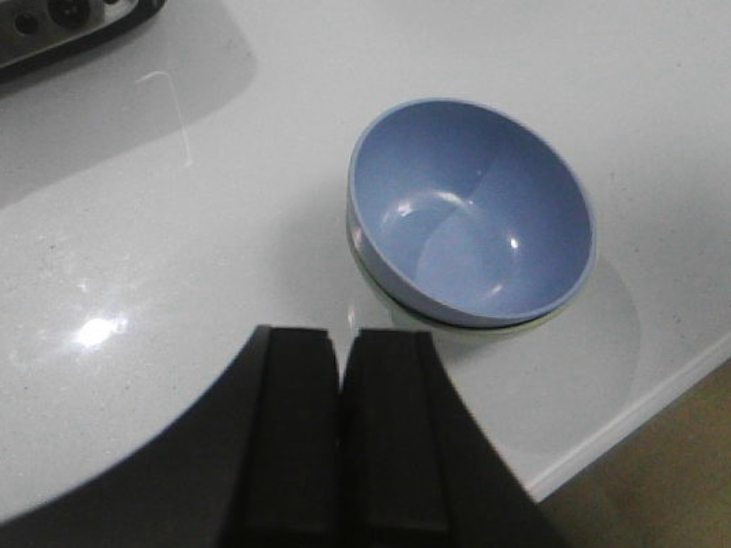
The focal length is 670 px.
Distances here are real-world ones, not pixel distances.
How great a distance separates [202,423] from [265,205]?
14.01 inches

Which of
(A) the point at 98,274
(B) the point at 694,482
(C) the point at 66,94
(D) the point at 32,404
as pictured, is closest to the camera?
(D) the point at 32,404

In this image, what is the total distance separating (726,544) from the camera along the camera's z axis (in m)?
1.062

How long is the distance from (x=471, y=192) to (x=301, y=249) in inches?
4.33

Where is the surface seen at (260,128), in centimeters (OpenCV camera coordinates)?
(-7.3, -10.2, 46.3)

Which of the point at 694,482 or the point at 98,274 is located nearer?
the point at 98,274

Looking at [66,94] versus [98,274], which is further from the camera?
[66,94]

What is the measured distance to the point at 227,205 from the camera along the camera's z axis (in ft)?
1.415

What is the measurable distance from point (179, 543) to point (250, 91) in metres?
0.449

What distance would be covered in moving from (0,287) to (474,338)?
11.07 inches

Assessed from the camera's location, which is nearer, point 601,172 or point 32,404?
point 32,404

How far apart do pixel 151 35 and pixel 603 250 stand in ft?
1.198

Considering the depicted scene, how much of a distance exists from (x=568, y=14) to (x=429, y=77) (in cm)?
12.9

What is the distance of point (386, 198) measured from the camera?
388 mm

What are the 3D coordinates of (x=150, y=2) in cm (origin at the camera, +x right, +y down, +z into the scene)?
(-15.8, -20.0, 48.2)

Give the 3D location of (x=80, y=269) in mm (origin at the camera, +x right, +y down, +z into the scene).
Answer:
(-174, -3, 409)

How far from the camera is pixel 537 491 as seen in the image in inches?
13.90

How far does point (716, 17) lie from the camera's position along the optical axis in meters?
0.518

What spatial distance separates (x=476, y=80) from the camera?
0.486 meters

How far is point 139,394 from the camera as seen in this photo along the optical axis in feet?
1.221

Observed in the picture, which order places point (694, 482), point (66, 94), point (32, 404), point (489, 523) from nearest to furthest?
point (489, 523), point (32, 404), point (66, 94), point (694, 482)

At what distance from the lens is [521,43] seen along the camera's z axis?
50.5cm

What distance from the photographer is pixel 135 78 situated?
1.590ft
